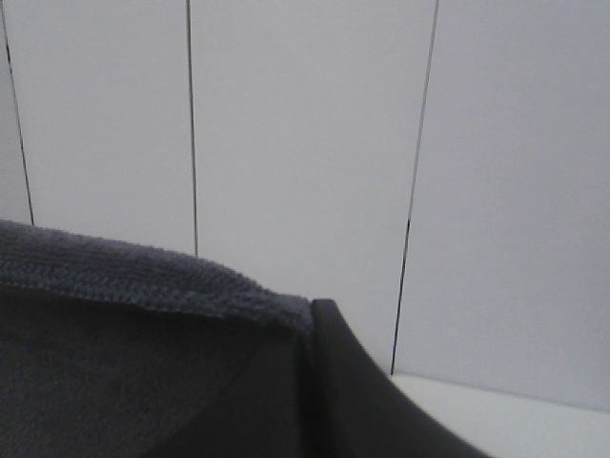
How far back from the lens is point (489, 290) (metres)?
Approximately 0.798 metres.
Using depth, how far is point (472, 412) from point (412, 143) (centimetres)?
Approximately 46.4 centimetres.
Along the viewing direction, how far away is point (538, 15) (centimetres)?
Approximately 64.8 centimetres.
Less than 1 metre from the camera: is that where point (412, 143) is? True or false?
True.
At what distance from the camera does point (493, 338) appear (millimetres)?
Approximately 828 millimetres.
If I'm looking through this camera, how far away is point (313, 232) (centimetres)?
Approximately 85.1 centimetres.
